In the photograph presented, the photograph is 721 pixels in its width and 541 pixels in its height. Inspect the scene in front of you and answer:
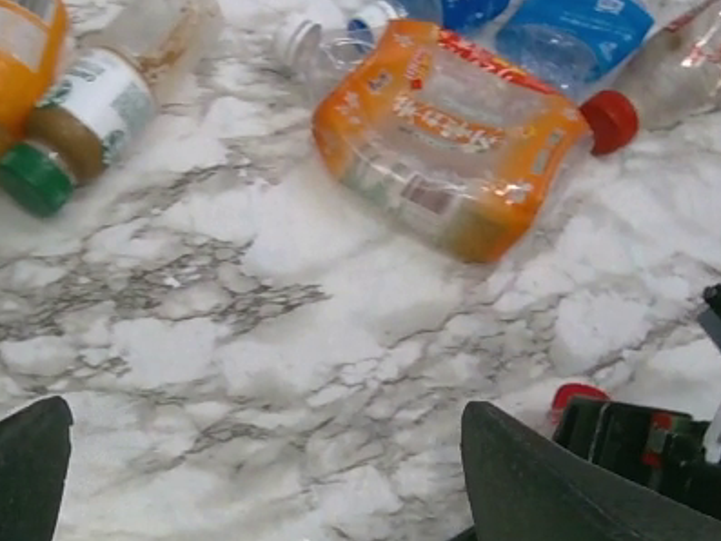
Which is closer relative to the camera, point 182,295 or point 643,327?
point 182,295

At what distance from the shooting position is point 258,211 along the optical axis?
1.428 ft

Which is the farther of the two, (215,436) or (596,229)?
(596,229)

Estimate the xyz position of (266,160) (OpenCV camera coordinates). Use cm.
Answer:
(-6.0, -6.9, 45.2)

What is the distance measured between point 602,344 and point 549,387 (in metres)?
0.049

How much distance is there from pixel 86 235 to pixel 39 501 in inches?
11.86

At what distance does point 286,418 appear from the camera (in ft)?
1.255

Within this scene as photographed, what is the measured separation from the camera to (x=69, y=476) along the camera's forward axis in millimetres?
341

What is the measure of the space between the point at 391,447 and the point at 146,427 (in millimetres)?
133

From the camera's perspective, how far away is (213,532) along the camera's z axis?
0.347 metres

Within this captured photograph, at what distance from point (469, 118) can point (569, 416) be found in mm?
228

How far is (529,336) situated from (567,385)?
0.123 ft

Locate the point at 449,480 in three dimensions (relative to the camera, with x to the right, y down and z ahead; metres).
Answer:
(0.049, 0.116, 0.390)

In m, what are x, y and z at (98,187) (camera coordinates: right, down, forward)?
(-0.156, -0.049, 0.416)

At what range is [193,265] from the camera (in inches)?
16.10

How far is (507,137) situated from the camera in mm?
427

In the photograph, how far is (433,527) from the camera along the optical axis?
0.376m

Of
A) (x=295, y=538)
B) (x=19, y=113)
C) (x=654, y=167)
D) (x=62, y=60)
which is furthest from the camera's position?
(x=654, y=167)

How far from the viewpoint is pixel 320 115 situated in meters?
0.423

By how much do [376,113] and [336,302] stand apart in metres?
0.116

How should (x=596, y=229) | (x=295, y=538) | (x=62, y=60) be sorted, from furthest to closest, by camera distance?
(x=596, y=229), (x=62, y=60), (x=295, y=538)

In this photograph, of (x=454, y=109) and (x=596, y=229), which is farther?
(x=596, y=229)

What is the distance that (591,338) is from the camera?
45.2 centimetres
